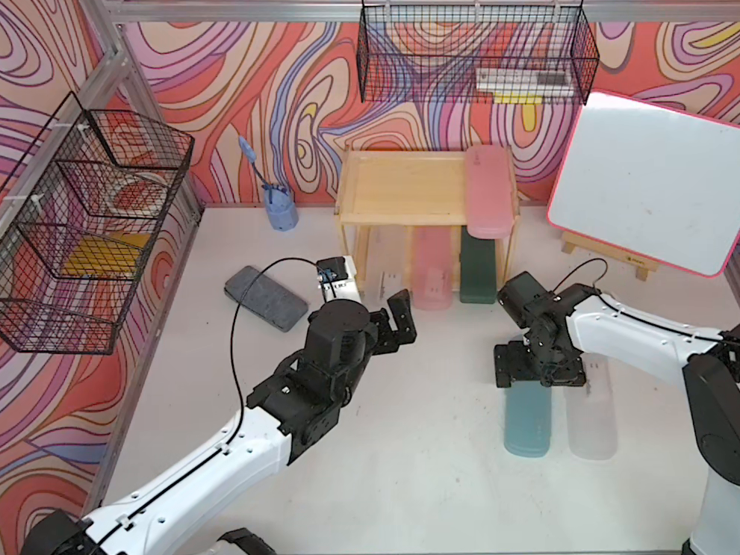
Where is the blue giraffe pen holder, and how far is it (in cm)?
(282, 212), 114.7 cm
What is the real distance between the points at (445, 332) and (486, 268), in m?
0.15
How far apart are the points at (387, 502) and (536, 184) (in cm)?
73.6
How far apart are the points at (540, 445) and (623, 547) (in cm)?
18.0
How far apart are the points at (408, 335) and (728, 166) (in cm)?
65.4
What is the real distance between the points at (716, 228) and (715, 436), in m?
0.59
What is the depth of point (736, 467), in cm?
50.6
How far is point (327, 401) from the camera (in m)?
0.61
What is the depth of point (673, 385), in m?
0.55
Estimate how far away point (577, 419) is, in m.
0.92
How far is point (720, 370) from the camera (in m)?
0.50
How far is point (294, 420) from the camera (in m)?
0.57
